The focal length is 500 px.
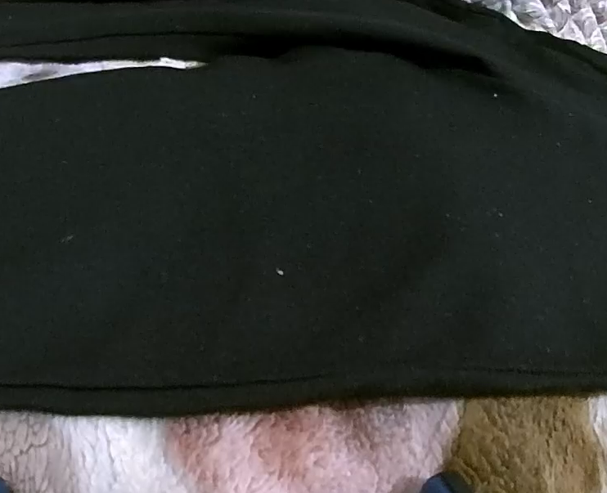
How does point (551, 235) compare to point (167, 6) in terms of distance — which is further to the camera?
point (167, 6)

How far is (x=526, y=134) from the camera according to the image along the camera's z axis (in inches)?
9.02

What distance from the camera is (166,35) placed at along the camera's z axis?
26.3cm

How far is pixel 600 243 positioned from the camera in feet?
0.57

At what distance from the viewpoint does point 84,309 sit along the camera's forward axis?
4.64 inches

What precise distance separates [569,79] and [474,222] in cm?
26.0

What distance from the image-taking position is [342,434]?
4.57 inches

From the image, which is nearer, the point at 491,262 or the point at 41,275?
the point at 41,275

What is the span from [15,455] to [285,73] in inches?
7.92

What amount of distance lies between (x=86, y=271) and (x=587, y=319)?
0.15m

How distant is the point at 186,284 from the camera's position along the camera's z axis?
5.03 inches

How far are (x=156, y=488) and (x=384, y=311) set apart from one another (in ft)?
0.23

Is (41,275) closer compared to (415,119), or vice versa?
(41,275)

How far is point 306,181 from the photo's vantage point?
164 mm

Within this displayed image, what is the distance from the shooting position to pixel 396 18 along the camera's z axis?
288 mm

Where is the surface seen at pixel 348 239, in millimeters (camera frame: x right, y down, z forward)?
(13, -2, 146)

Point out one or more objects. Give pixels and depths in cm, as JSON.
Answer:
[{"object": "black pants", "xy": [186, 211], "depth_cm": 14.5}]

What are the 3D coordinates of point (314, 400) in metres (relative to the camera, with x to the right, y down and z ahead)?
(0.003, 0.036, 0.116)
